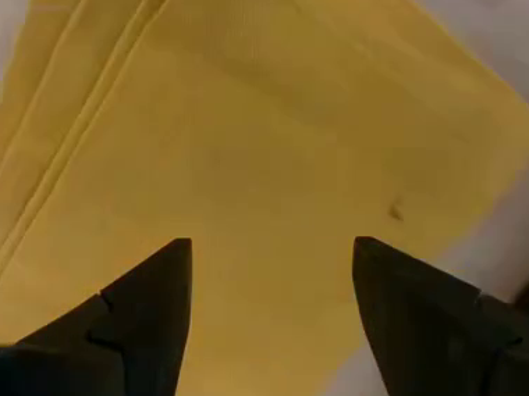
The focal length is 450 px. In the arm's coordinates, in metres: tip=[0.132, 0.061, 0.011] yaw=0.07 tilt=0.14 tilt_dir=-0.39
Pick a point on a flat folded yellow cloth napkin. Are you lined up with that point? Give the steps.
Flat folded yellow cloth napkin: pixel (240, 149)
Going straight down, the gripper lands at: (256, 214)
Gap right in the picture ≈ -0.005 m
Gap up in the picture ≈ 0.019 m
Picture right, in the arm's axes = (cos(yaw), sin(yaw)) = (cos(0.07), sin(0.07)) = (0.998, 0.070)
Picture up, in the arm's axes = (-sin(yaw), cos(yaw)) = (-0.070, 0.998)
Move = gap right × picture right + gap up × picture up = -0.005 × (0.998, 0.070) + 0.019 × (-0.070, 0.998) = (-0.006, 0.019) m
New position = tip + move = (0.132, 0.061) + (-0.006, 0.019) = (0.126, 0.080) m
Distance to move = √((-0.006)² + 0.019²) = 0.01992 m
Lined up (within 0.02 m)? 0.01992 < 0.02, so yes
